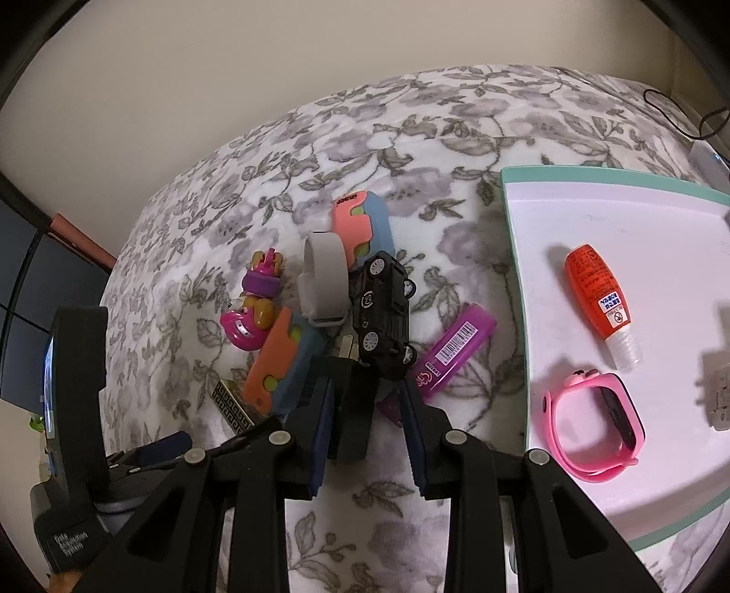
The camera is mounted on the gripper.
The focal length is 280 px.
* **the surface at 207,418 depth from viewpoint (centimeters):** 20
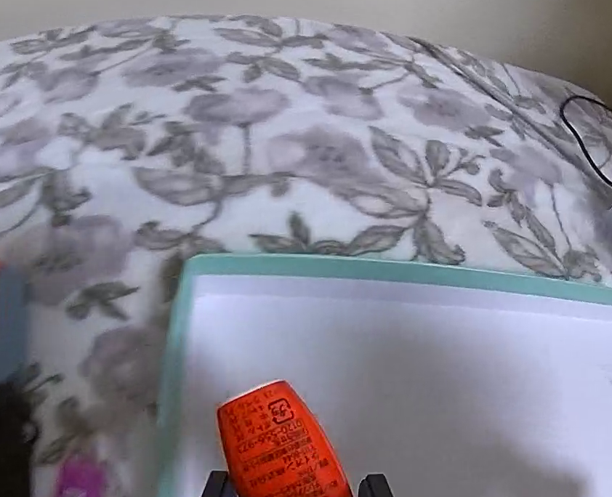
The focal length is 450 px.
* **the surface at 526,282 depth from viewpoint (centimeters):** 21
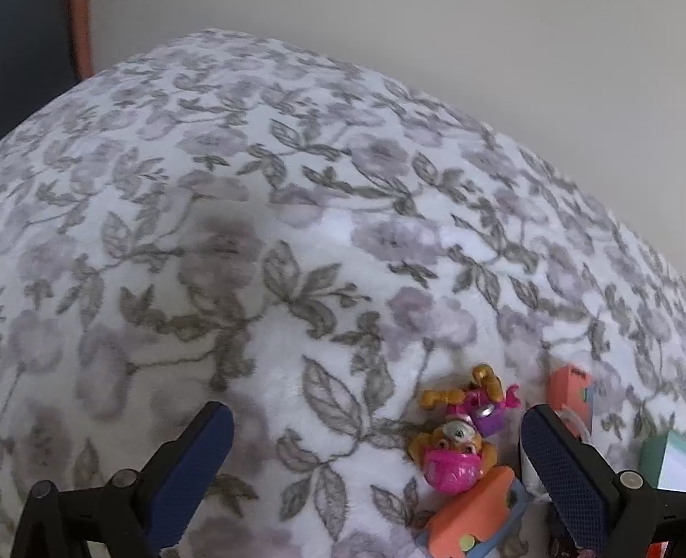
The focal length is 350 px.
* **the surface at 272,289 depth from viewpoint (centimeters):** 23
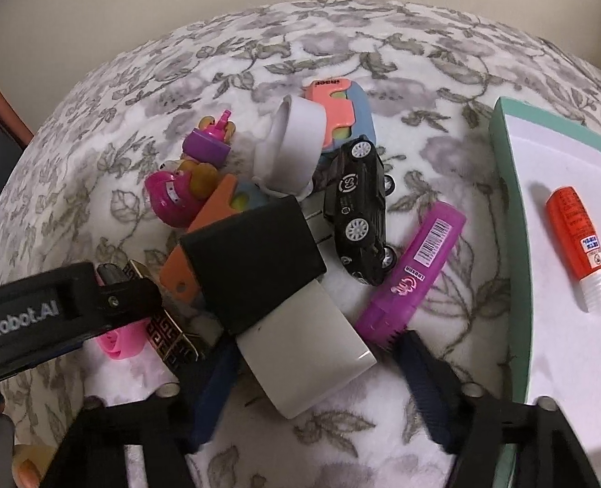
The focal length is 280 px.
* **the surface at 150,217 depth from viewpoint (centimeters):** 18
